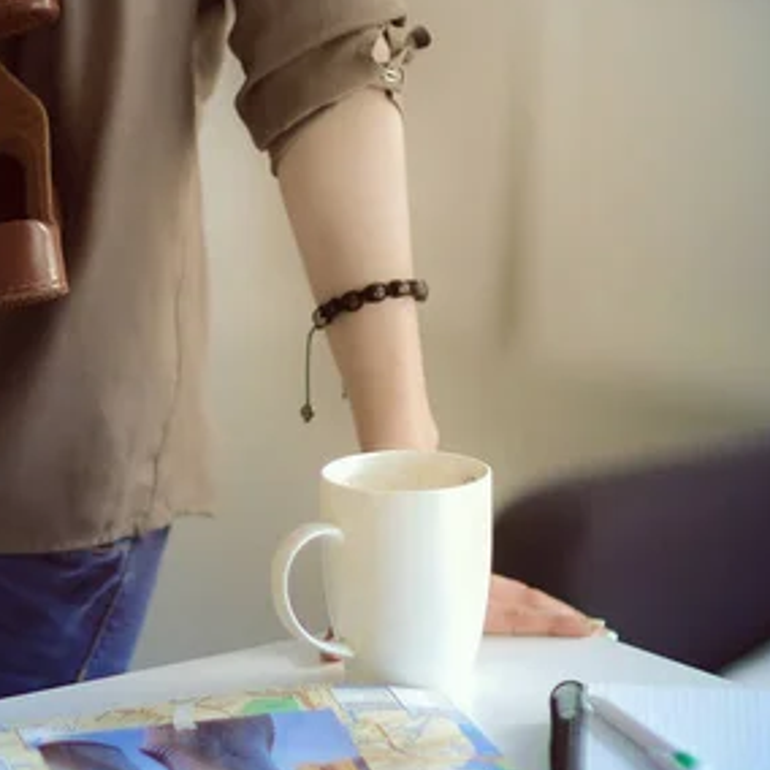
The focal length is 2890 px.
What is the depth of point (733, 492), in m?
1.939
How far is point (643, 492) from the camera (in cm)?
197.4
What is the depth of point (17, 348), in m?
1.566
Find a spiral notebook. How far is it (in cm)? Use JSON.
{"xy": [722, 744], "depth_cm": 123.7}
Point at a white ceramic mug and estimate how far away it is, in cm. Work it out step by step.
Position in the image: (399, 565)
Endpoints: (394, 684), (405, 451)
Span in the image = √((405 - 394)² + (684 - 451)²) = 233 px
True span ≈ 10.7 cm
Depth = focal length · true span / span in the image = 2890 · 10.7 / 233 = 132.7 cm
